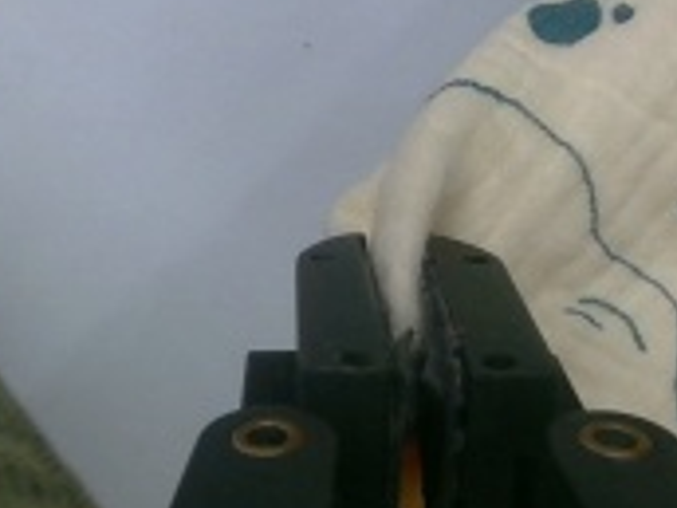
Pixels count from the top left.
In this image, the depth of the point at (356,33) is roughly 285 millimeters.
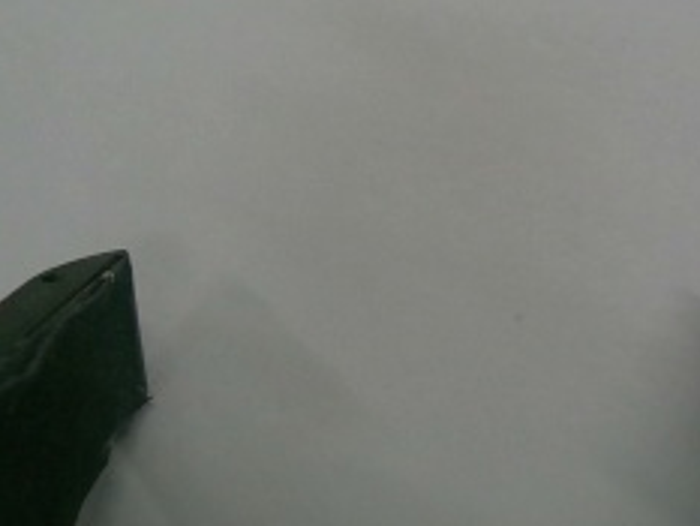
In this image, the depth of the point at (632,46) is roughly 128 millimeters.
